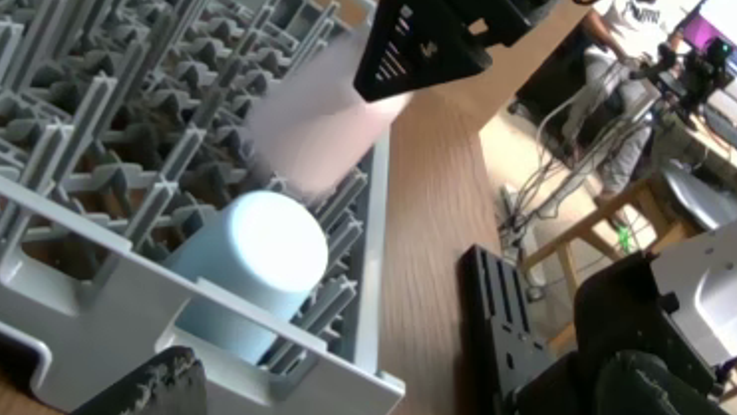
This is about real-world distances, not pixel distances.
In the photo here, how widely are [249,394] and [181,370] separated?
224mm

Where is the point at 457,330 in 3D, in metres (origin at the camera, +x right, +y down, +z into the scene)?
(0.076, 0.102, 0.548)

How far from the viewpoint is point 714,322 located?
0.375 meters

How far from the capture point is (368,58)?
33.2 cm

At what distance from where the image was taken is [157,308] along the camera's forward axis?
27.7 centimetres

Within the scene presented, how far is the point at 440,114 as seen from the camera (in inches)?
34.34

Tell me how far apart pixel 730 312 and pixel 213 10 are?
0.513m

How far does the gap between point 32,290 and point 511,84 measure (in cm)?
76.3

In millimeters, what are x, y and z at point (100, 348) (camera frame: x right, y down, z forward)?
(-115, 60, 289)

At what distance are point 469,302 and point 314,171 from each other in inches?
9.06

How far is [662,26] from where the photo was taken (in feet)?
9.464

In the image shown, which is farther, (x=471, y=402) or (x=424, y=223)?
(x=424, y=223)

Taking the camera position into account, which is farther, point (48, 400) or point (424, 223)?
point (424, 223)

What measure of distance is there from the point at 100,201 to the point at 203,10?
0.295 metres

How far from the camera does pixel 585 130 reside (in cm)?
289.7

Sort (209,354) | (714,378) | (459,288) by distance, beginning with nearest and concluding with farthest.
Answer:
(209,354), (714,378), (459,288)

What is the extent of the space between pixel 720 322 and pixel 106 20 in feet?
1.623

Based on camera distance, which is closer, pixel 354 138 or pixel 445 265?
pixel 354 138

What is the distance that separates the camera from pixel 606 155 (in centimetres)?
264.8

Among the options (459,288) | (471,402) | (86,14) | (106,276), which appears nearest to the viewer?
(106,276)

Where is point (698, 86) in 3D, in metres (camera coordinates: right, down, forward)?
(1.308, -0.479, 2.454)

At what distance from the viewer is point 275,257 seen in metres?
0.309

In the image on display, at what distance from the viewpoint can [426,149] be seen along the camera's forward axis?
765 mm
